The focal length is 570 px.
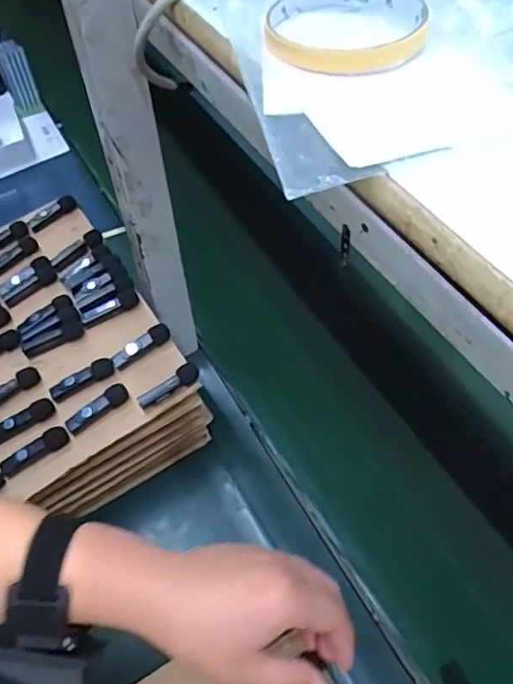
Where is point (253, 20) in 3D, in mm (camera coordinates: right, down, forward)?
(-2, -168, 290)

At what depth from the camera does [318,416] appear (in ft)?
2.74

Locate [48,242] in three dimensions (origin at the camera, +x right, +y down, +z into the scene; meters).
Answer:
(-0.249, -0.119, 0.667)

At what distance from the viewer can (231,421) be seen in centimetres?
68.0

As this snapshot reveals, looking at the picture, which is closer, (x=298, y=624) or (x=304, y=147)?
(x=304, y=147)

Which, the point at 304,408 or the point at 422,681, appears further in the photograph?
the point at 304,408

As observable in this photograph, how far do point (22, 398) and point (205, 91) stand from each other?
36.6 cm

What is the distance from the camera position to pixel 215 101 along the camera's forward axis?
33.6 cm

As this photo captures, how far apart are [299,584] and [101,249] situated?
443mm

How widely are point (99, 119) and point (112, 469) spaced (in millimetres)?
332

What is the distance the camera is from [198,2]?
32.0 centimetres

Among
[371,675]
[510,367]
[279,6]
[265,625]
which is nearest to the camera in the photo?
[510,367]

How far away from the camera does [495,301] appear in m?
0.20

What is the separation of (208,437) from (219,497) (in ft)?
0.22

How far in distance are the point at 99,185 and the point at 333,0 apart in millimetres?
701

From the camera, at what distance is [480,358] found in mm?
224

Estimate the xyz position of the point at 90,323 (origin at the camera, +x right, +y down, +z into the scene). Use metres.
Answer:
(-0.177, -0.020, 0.598)

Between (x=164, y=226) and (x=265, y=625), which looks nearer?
(x=265, y=625)

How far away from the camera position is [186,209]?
35.96 inches

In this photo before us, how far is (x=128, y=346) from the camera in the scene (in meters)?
0.56

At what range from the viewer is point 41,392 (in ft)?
1.86

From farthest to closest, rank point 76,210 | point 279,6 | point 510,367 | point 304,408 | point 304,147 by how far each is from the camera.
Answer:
point 304,408 > point 76,210 > point 279,6 > point 304,147 > point 510,367

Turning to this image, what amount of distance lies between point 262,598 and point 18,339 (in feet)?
1.32
